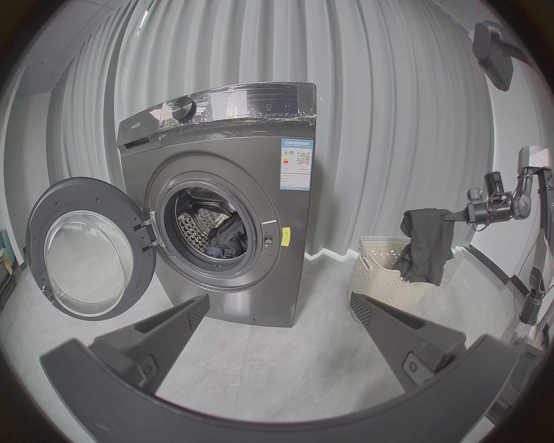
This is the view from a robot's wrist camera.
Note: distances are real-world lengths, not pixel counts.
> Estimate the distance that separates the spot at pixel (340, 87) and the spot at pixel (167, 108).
approximately 90.1 cm
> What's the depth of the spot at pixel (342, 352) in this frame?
approximately 45.5 cm
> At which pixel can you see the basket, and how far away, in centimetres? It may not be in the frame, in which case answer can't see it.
(378, 270), 45.7 cm
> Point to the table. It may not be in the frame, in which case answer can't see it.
can't see it
